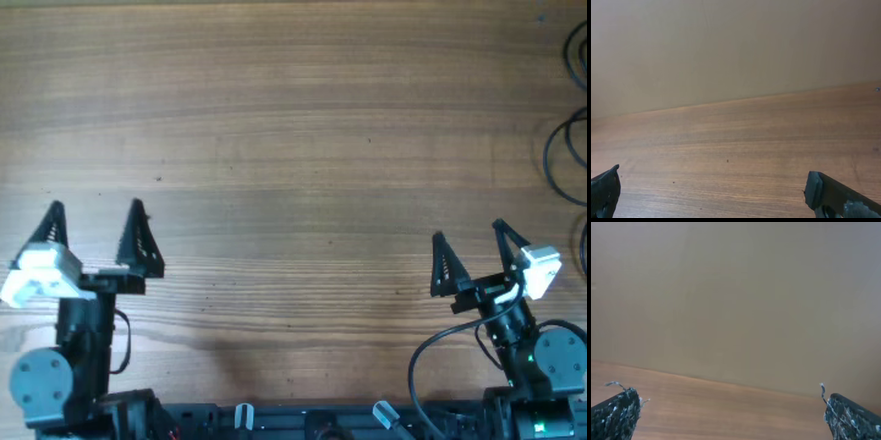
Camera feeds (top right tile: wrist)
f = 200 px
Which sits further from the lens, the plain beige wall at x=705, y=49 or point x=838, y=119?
The plain beige wall at x=705, y=49.

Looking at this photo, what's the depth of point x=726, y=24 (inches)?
21.7in.

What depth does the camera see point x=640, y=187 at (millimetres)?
375mm.

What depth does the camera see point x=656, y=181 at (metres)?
0.380m.

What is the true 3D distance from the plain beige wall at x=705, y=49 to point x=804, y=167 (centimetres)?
43.3cm.

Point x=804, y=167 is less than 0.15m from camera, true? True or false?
False.

